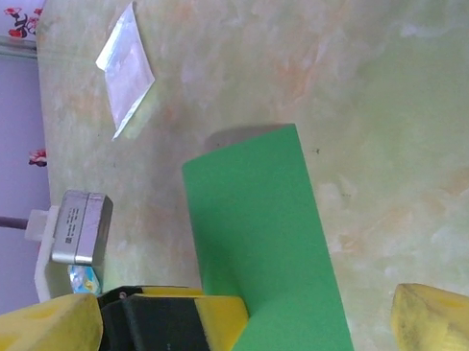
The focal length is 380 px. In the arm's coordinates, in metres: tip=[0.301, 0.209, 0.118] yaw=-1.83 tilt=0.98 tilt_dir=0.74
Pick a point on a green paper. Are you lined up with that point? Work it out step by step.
Green paper: pixel (258, 231)
Where the gripper would land, going straight down: (438, 245)
Offset right in the image: about -0.112 m
Offset up in the image: about -0.005 m, after correcting for the viewing angle (in raw pixels, the point is above the landing spot)
Image right, in the arm's axes = (cos(yaw), sin(yaw)) = (cos(-1.83), sin(-1.83)) = (-0.256, -0.967)
Image up, in the arm's axes = (-sin(yaw), cos(yaw)) = (0.967, -0.256)
Move = offset right * image right + offset up * image up = -0.112 * (-0.256, -0.967) + (-0.005) * (0.967, -0.256) = (0.024, 0.110) m
New position = tip + move = (0.301, 0.209) + (0.024, 0.110) = (0.325, 0.319) m
Distance to move = sqrt(0.024^2 + 0.110^2) = 0.113 m
Lined up (within 0.02 m)? 0.113 >= 0.02, so no
